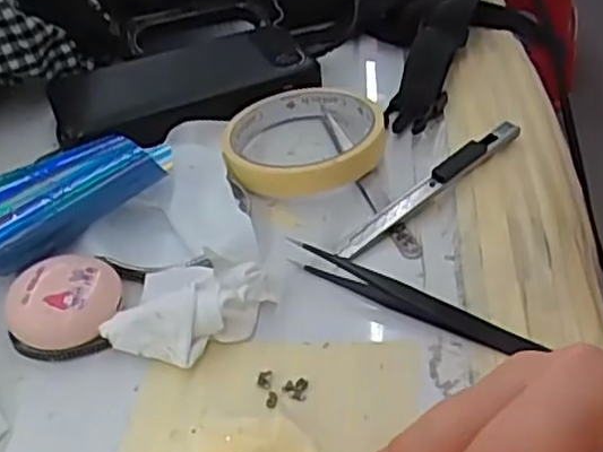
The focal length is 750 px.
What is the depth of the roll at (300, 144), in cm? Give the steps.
Edge pixels: (223, 156), (384, 122)
Actual size: about 9.1 cm
Size in pixels = sqrt((384 - 223)^2 + (156 - 122)^2) = 165 px
Distance = focal length * actual size / size in pixels = 750 * 9.1 / 165 = 41.4 cm
